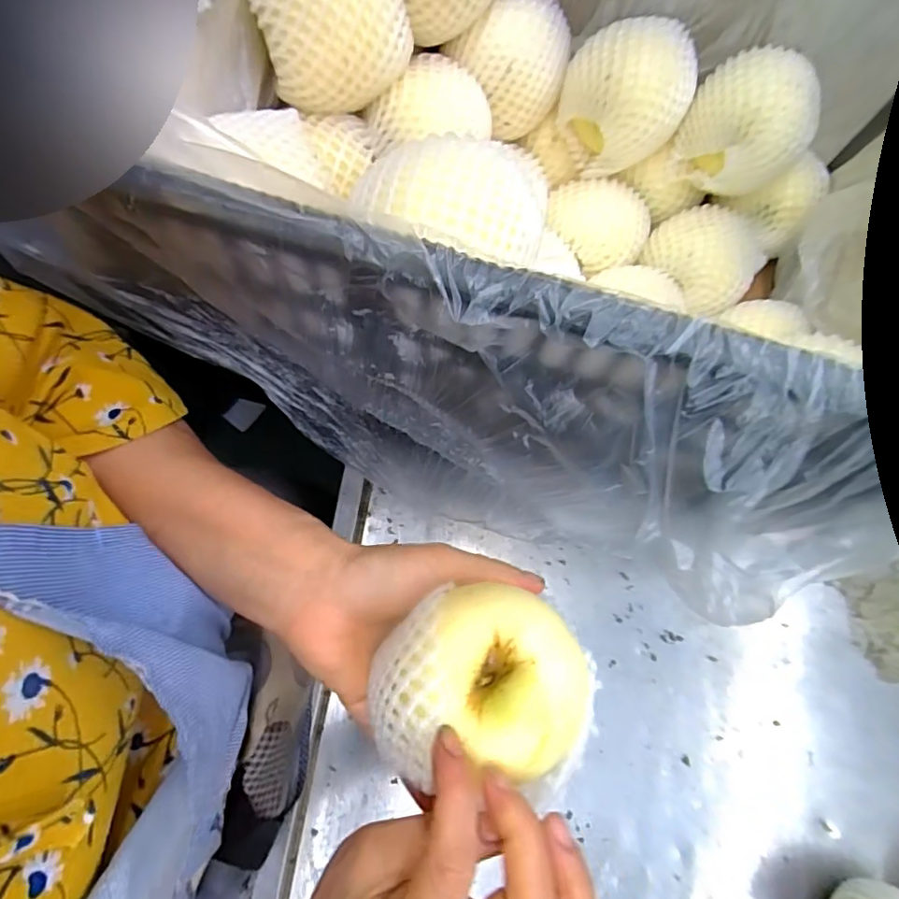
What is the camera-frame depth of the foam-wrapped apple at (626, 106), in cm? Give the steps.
Edge pixels: (626, 18), (626, 169)
Physical size parallel to the image plane ≈ 11.0 cm
Apparent size = 169 − 18 = 151 px
Focal length ≈ 540 px
Depth = focal length × physical size / apparent size = 540 × 11.0 / 151 = 39.3 cm
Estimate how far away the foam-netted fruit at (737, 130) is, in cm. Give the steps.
Edge pixels: (749, 49), (748, 193)
Physical size parallel to the image plane ≈ 10.5 cm
Apparent size = √((749 − 748)² + (193 − 49)²) = 144 px
Depth = focal length × physical size / apparent size = 540 × 10.5 / 144 = 39.4 cm
